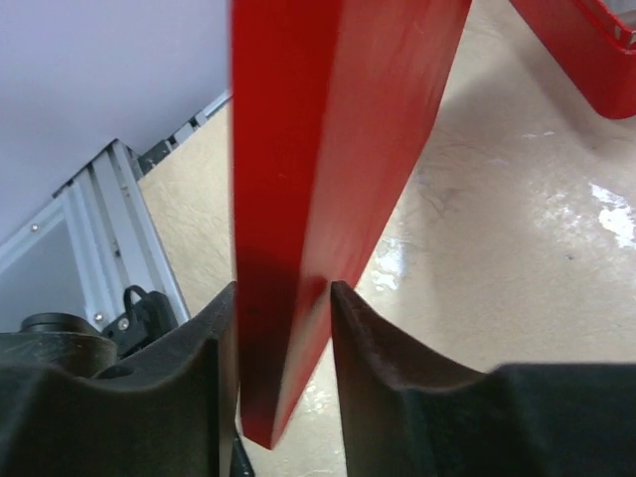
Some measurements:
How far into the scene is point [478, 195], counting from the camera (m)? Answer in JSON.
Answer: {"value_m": 0.277}
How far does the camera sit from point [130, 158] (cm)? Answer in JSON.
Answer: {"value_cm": 44.8}
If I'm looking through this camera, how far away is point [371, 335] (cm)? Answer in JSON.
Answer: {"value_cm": 9.5}
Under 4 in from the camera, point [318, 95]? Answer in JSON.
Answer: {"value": true}
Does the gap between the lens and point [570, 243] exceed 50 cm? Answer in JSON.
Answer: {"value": false}
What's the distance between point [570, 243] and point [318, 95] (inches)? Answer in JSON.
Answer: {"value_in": 8.9}
